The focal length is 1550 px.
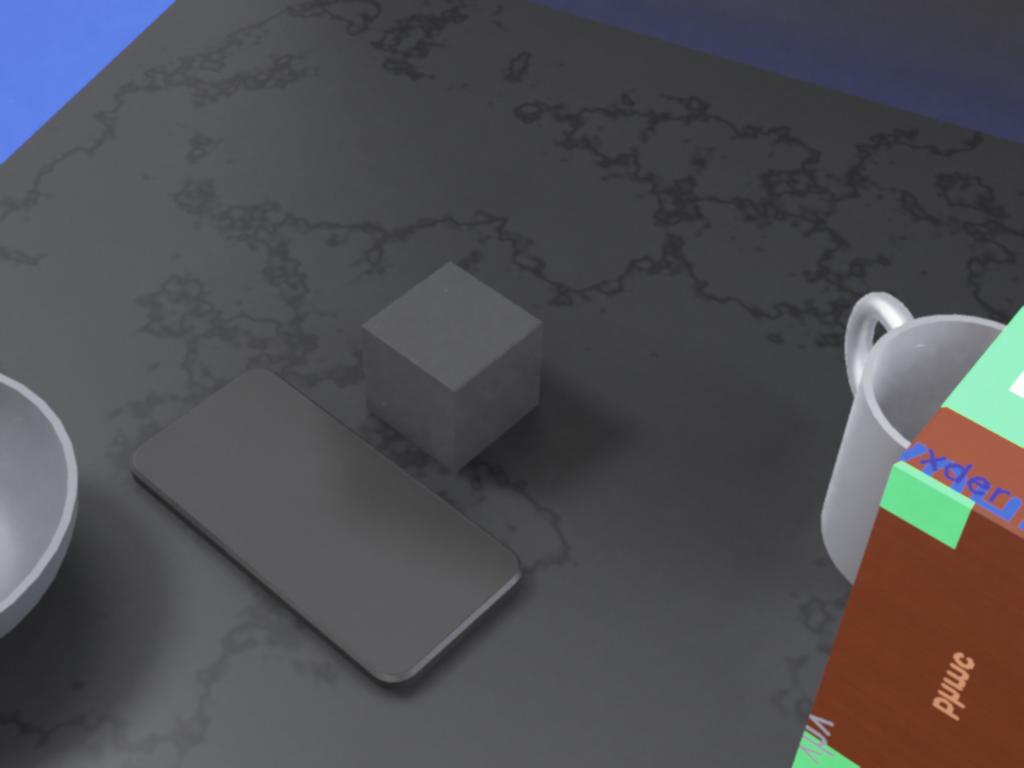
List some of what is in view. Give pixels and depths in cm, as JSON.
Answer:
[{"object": "block", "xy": [452, 365], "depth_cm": 55.4}]

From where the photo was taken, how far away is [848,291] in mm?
652

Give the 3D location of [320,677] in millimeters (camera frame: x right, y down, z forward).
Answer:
(-64, 99, 521)

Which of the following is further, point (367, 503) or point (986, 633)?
point (367, 503)

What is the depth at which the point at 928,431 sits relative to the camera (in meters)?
0.240

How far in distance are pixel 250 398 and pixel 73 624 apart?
0.361 feet

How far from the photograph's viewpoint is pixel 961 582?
0.243 meters

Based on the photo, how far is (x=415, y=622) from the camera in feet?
1.729

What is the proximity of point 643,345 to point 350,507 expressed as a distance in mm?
144

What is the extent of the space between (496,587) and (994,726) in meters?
0.292

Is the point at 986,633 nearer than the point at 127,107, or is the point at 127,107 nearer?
the point at 986,633

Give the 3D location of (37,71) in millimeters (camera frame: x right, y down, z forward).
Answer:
(-667, -439, 2176)

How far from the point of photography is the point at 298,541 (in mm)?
548

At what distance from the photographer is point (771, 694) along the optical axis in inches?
20.53

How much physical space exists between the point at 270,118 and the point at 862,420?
0.336 metres

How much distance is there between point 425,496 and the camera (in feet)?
1.848

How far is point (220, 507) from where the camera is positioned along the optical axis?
0.557 meters

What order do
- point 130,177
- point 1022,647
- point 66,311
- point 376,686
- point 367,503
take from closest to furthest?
1. point 1022,647
2. point 376,686
3. point 367,503
4. point 66,311
5. point 130,177
